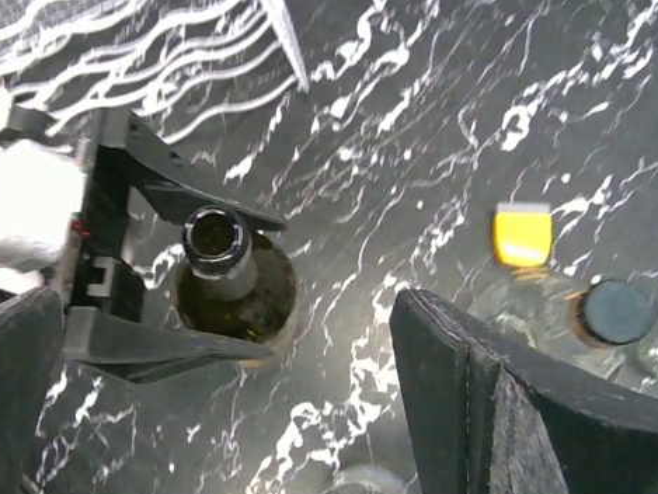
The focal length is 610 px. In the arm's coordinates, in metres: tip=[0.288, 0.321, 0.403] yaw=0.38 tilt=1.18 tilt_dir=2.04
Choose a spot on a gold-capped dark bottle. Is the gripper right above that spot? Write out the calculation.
Gold-capped dark bottle: at (235, 285)
Where the gripper would land: (345, 380)
Offset right in the image ≈ -0.033 m
Offset up in the image ≈ 0.034 m
Image right, in the arm's axes = (cos(yaw), sin(yaw)) = (cos(0.38), sin(0.38)) = (0.929, 0.371)
Image up, in the arm's axes = (-sin(yaw), cos(yaw)) = (-0.371, 0.929)
Move = offset right × image right + offset up × image up = -0.033 × (0.929, 0.371) + 0.034 × (-0.371, 0.929) = (-0.043, 0.019) m
New position = tip + move = (0.288, 0.321) + (-0.043, 0.019) = (0.245, 0.340) m
Distance to move = √((-0.043)² + 0.019²) = 0.047 m
Lined up (within 0.02 m)? 0.047 ≥ 0.02, so no
